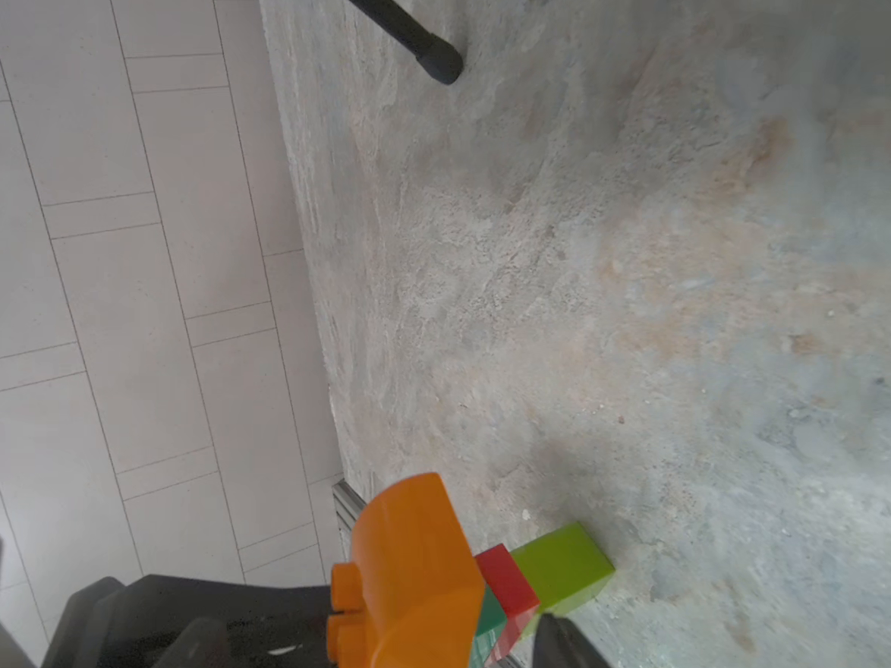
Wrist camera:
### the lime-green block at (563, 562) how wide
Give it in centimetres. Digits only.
4.5

